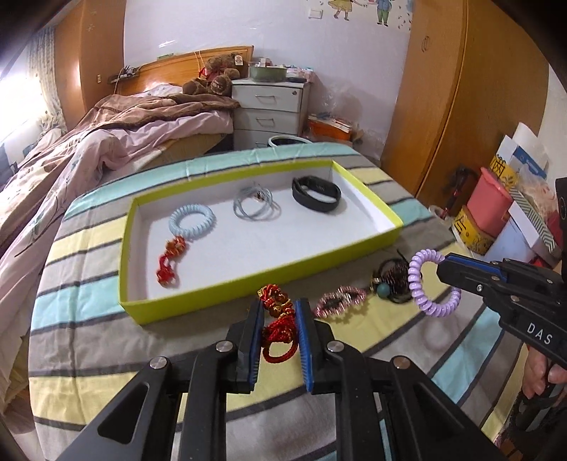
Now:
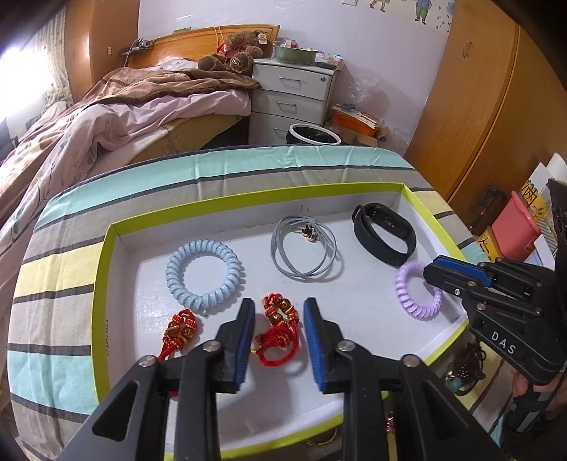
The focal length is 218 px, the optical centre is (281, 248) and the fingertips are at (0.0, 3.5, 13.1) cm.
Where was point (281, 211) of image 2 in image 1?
[240, 186]
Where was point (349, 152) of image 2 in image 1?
[299, 148]
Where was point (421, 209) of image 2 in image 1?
[349, 177]
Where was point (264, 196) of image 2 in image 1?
[228, 176]
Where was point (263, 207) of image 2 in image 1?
[229, 184]
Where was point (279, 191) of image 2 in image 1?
[239, 172]
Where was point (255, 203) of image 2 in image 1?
[223, 181]
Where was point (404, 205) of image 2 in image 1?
[336, 176]
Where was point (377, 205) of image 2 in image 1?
[310, 176]
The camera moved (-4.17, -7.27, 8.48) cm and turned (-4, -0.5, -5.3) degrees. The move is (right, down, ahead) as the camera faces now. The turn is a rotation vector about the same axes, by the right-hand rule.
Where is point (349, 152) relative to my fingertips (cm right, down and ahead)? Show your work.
Match in image 1: (299, 148)
Lens distortion: too large to triangulate
Depth by eye: about 28.6 cm
Right of the camera: about 9.9 cm
Down from the camera: about -14.0 cm
From the fingertips = (right, down, depth) - fingertips = (9.9, -14.0, 28.6) - (0.0, 3.5, 13.1) = (9.9, -17.5, 15.5) cm
Between the fingers? no
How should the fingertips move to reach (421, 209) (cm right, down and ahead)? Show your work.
Match in image 1: (349, 177)
Lens distortion: too large to triangulate
Depth by eye: about 18.9 cm
Right of the camera: about 14.5 cm
Down from the camera: about -4.0 cm
From the fingertips = (right, down, depth) - fingertips = (14.5, -4.0, 18.9) - (0.0, 3.5, 13.1) = (14.5, -7.5, 5.8) cm
Between the fingers? no
